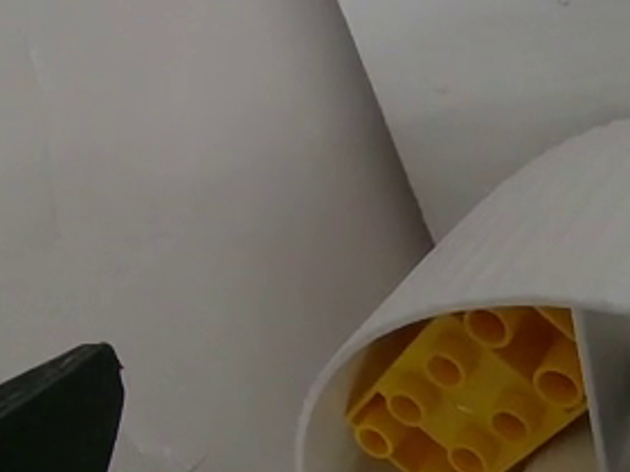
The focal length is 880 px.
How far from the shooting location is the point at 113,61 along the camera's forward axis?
7.71 inches

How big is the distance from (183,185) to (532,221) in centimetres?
8.9

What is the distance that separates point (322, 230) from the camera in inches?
9.49

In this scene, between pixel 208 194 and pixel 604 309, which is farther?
pixel 208 194

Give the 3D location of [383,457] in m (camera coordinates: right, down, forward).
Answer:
(0.015, 0.046, 0.182)

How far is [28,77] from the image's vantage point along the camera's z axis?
181 mm

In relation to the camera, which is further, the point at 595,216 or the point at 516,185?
the point at 516,185

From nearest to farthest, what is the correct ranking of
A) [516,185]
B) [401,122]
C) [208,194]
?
1. [516,185]
2. [208,194]
3. [401,122]

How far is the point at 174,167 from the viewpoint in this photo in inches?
8.11

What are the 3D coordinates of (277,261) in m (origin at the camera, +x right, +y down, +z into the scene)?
(-0.009, 0.007, 0.228)

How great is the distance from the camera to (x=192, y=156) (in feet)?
0.690

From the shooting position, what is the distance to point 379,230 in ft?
0.839

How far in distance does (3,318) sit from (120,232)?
0.103 feet

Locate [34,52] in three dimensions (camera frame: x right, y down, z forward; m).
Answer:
(-0.055, -0.036, 0.183)

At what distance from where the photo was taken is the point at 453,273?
0.149m

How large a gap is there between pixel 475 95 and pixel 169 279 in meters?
0.088

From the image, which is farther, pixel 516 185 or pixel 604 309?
pixel 516 185

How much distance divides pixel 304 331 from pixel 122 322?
56 mm

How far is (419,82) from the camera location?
0.755ft

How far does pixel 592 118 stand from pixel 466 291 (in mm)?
89

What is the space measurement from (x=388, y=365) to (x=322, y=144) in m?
0.084

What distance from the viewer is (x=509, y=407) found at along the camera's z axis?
0.154 meters

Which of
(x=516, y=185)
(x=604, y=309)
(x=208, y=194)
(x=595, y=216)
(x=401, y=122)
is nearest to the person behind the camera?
(x=604, y=309)
